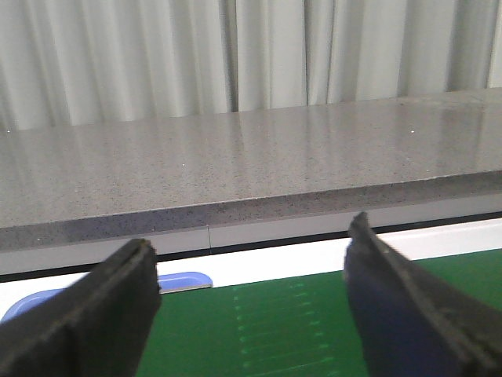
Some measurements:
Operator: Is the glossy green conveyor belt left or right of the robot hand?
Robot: right
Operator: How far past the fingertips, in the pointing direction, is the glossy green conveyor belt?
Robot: approximately 21.4 centimeters
